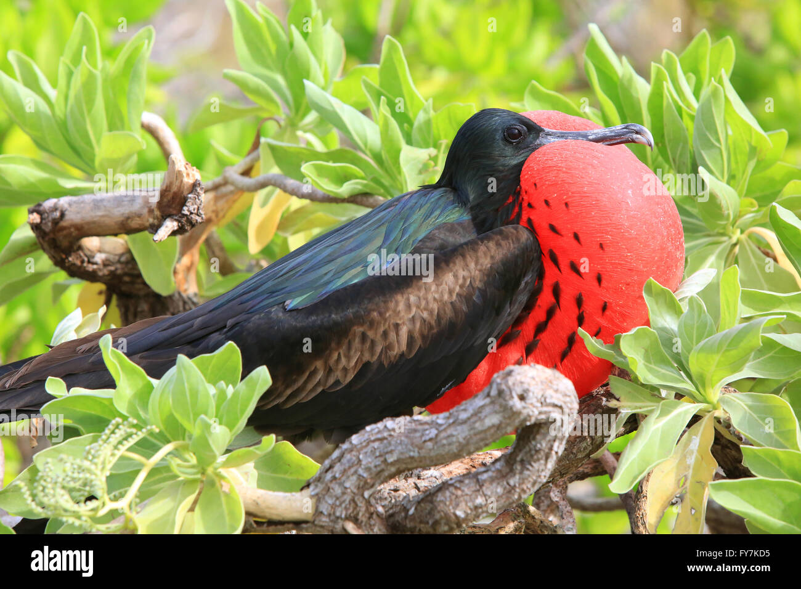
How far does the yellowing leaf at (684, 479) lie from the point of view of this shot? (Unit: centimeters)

112.4 cm

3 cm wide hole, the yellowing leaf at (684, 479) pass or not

nope

